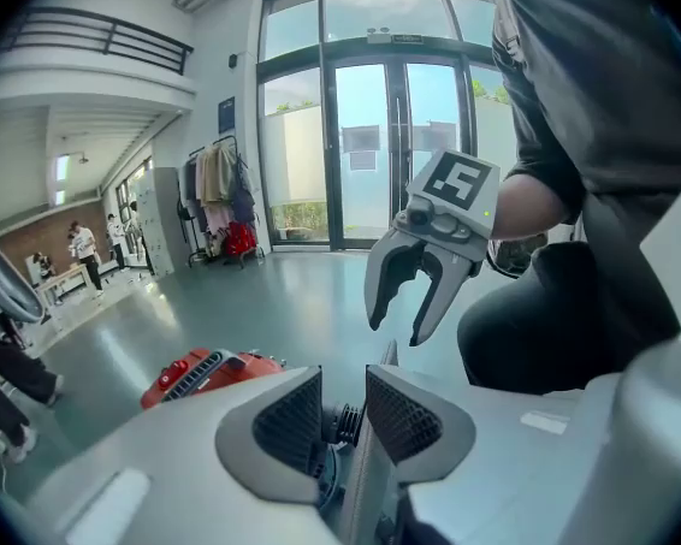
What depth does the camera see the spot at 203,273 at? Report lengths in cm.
~161.3 cm
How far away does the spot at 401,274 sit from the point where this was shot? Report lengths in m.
~0.211 m
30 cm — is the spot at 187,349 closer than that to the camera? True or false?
false
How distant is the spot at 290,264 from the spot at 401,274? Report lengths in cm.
~159.8 cm
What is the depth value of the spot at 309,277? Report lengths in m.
~1.429 m
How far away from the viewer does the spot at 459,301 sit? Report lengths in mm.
~1028 mm
